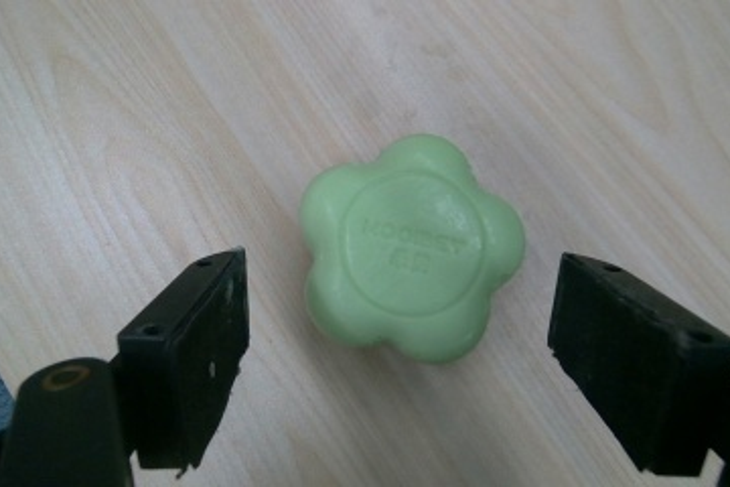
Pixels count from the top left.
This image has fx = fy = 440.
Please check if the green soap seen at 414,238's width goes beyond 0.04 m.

Yes

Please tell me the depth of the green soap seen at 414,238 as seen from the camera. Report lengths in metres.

Approximately 0.118 m

